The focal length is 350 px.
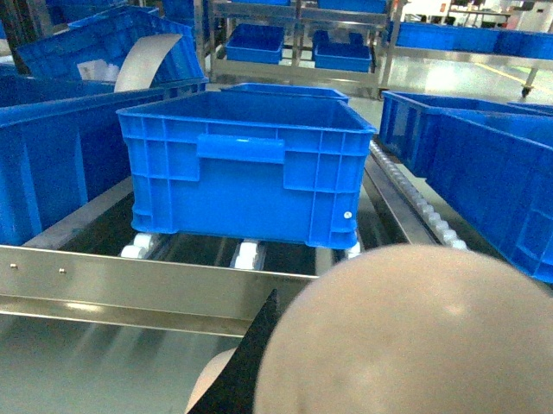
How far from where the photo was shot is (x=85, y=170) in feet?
1.654

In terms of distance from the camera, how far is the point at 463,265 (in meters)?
0.079

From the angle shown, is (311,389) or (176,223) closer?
(311,389)

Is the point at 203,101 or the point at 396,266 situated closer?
the point at 396,266

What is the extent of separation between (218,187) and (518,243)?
1.346 feet

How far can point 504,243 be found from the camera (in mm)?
505

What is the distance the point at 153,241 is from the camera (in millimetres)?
481

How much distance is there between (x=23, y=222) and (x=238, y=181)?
26.2 cm

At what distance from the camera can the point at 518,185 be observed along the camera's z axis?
0.481 m

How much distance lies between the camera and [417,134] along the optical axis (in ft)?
2.748

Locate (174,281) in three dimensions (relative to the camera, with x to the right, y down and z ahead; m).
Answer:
(-0.126, 0.073, 0.393)

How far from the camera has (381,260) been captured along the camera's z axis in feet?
0.275

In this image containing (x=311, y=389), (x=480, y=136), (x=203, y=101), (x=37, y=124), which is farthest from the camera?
(x=203, y=101)

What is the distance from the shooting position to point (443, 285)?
0.074 metres

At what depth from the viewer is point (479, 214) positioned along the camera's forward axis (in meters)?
0.584

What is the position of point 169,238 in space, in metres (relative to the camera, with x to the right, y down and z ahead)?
(-0.174, 0.032, 0.523)

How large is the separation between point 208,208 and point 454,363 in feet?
1.371

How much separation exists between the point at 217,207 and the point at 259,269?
99 millimetres

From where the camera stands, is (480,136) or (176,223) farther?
(480,136)

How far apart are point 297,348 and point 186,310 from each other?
0.360m

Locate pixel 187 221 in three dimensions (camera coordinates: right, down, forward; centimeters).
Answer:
(-13.1, 0.6, 46.8)

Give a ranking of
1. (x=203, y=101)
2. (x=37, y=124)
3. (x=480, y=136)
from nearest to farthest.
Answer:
(x=37, y=124), (x=480, y=136), (x=203, y=101)
